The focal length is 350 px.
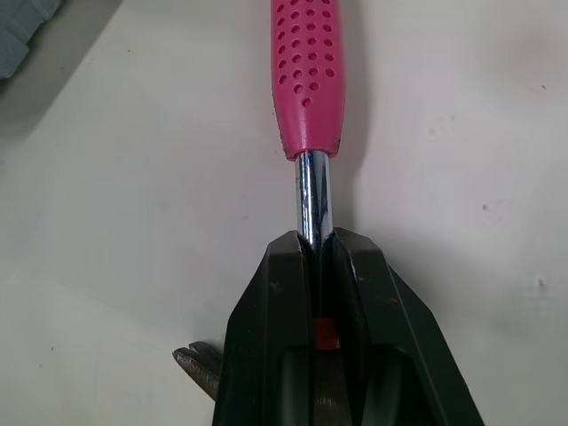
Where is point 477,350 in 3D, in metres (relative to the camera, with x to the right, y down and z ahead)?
(0.049, 0.036, 0.090)

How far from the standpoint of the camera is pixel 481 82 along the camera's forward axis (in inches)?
4.15

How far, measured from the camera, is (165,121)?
0.366ft

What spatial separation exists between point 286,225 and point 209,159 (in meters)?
0.032

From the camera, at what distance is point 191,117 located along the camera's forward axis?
111 mm

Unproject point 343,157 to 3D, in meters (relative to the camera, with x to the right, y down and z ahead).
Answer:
(0.017, -0.016, 0.103)

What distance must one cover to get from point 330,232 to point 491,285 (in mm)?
45

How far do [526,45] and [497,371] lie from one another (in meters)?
0.096

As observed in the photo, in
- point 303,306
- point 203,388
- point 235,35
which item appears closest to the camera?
point 303,306

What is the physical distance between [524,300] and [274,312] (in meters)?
0.071

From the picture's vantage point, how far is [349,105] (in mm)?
106

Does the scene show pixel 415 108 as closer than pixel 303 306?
No

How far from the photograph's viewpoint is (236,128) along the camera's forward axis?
10.8cm

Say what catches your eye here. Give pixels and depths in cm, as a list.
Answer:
- pink-handled steel hammer [310, 89]: 9.8 cm

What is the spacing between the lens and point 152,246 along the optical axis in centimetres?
10.4

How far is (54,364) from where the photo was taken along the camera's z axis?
0.322 ft

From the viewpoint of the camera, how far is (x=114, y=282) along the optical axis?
4.03 inches
